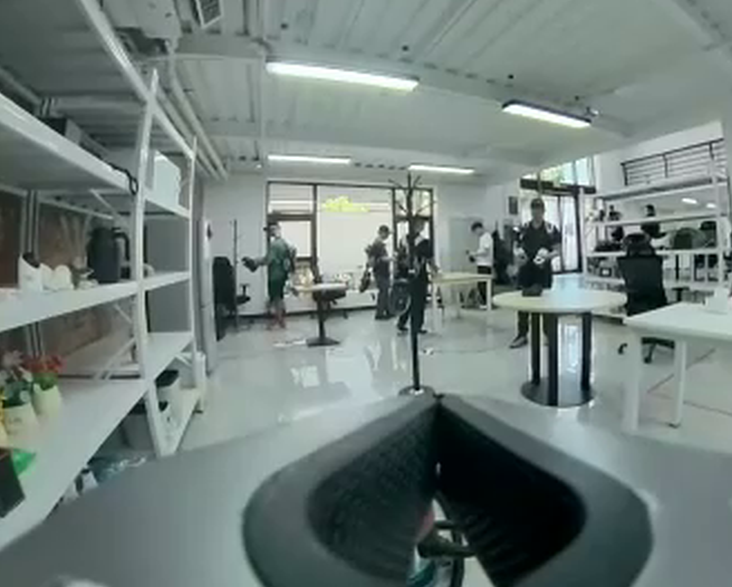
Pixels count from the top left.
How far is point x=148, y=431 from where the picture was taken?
1.47 m
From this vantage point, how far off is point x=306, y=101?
3.38 m
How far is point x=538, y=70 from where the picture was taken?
2.40 m
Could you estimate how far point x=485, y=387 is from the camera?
2.50 m
